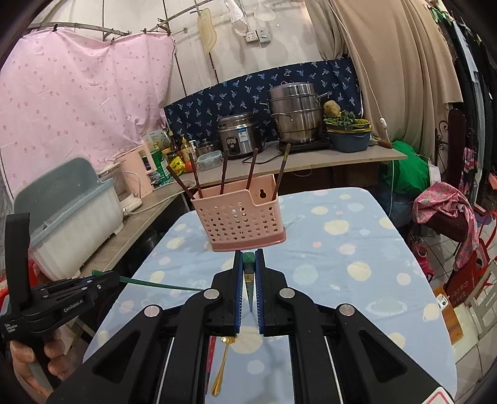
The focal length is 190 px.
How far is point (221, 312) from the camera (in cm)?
7.0
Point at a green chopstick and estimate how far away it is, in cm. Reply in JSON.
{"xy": [125, 279], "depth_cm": 20.1}
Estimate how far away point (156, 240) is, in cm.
77.5
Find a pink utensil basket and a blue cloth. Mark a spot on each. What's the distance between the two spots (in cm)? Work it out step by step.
Pink utensil basket: pixel (239, 219), depth ≈ 41.5 cm
Blue cloth: pixel (194, 115), depth ≈ 129.0 cm
Offset across the image ≈ 82.5 cm
Depth offset = 129.0 - 41.5 = 87.5 cm
Distance = √(offset across the image² + depth offset²) = √(82.5² + 87.5²) = 120.3 cm
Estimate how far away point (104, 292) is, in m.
0.16
